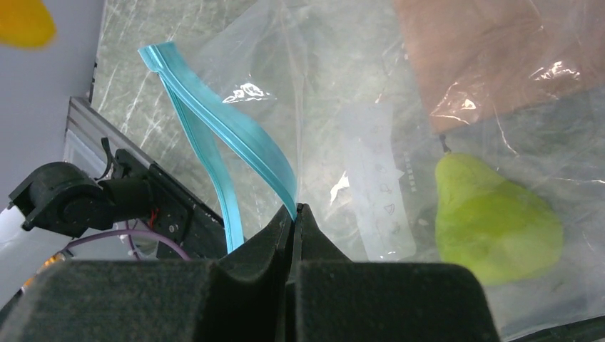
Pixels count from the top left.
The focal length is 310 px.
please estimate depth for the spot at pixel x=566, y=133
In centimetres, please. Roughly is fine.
21cm
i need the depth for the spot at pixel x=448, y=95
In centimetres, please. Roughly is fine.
24cm
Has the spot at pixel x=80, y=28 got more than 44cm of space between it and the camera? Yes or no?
yes
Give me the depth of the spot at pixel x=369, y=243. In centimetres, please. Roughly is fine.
30cm
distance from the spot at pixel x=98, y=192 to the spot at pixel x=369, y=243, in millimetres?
332mm
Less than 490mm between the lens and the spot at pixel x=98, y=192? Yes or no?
yes
